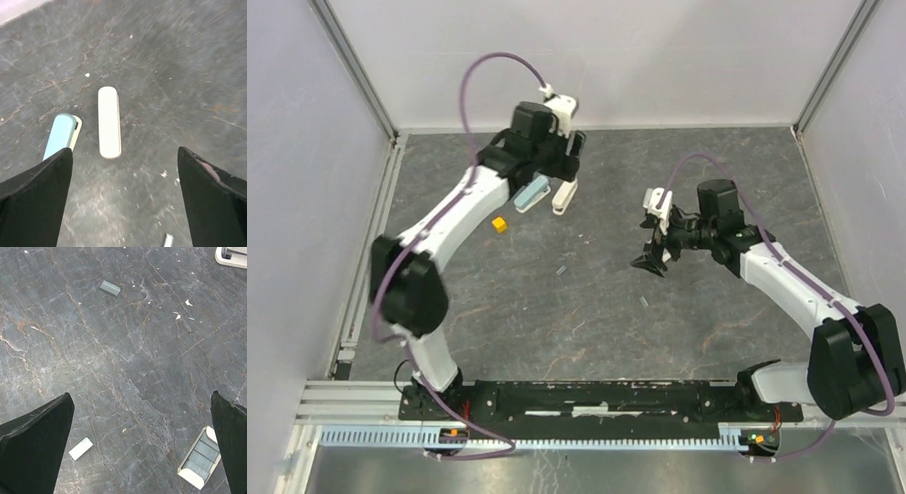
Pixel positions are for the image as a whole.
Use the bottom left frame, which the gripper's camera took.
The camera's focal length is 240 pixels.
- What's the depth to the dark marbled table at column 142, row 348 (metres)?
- 0.304m
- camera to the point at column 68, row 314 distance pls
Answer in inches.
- 12.4in
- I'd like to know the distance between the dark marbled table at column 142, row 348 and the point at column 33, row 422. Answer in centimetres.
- 21.8cm
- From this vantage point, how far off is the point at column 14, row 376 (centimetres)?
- 29.8cm
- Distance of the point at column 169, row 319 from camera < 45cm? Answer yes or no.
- Yes
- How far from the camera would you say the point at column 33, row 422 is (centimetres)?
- 10.0cm
